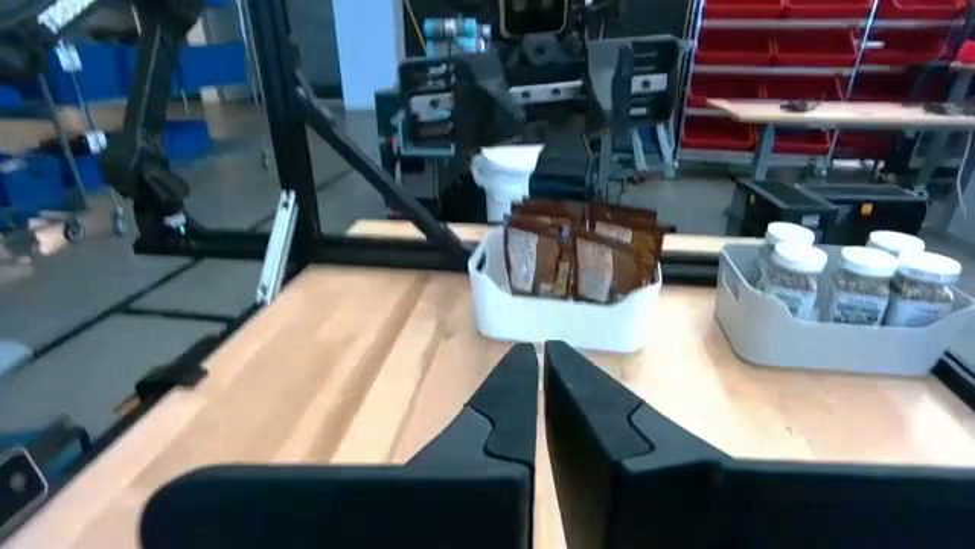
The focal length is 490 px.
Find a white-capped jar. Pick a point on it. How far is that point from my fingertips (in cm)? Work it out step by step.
Where the fingertips would meet: pixel (536, 360), depth ≈ 10.9 cm
White-capped jar: pixel (797, 260), depth ≈ 47.1 cm
Forward = object depth − fingertip depth = 47.1 − 10.9 = 36.2 cm
Right of the fingertips ≈ 28.8 cm
Down from the fingertips ≈ -3.5 cm
Straight-line distance = √(forward² + right² + down²) = √(36.2² + 28.8² + (-3.5)²) = 46.4 cm
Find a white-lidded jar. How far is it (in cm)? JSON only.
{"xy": [891, 241], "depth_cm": 47.9}
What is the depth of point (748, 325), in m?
0.484
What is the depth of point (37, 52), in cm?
54.8
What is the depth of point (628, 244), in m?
0.486
